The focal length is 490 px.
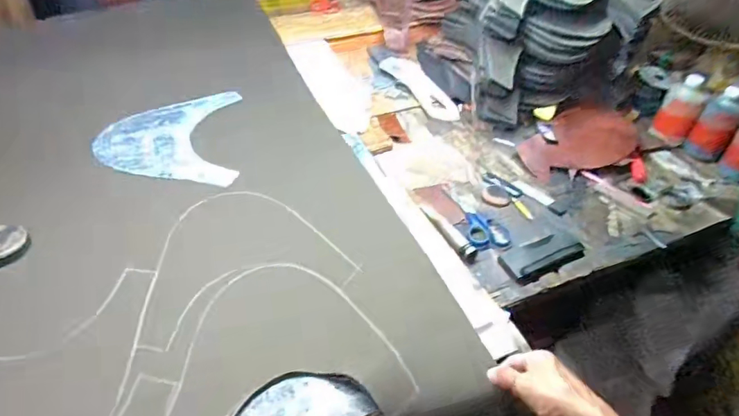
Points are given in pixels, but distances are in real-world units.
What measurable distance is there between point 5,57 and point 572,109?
119.6cm

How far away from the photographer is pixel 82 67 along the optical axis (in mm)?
1076

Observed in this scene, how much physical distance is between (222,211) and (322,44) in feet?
2.193

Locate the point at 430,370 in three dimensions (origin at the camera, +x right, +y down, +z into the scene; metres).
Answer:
(0.087, 0.233, 0.697)

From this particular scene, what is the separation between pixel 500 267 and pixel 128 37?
0.972 meters

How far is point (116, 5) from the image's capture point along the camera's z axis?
1100 millimetres

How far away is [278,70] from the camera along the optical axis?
46.56 inches

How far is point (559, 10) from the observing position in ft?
3.285

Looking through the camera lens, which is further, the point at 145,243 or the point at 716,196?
the point at 716,196

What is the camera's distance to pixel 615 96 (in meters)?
1.090

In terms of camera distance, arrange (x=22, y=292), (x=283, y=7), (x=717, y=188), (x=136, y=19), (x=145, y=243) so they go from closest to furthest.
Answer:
(x=22, y=292)
(x=145, y=243)
(x=717, y=188)
(x=136, y=19)
(x=283, y=7)

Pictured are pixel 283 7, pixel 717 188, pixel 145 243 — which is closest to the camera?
pixel 145 243

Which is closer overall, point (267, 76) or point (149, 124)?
point (149, 124)

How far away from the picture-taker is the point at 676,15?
3.610ft

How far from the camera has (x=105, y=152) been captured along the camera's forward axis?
3.043 ft

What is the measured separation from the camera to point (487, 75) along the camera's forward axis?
100.7 centimetres

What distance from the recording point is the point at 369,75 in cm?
122.1

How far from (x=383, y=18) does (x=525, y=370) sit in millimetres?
1123

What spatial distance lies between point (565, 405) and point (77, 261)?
0.724 meters

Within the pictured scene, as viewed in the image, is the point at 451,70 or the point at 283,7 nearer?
the point at 451,70

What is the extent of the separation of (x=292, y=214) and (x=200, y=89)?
0.584m

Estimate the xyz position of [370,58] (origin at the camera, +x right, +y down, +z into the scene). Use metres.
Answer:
(0.003, -0.390, 1.269)

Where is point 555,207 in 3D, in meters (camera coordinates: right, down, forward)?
(0.346, -0.001, 0.902)
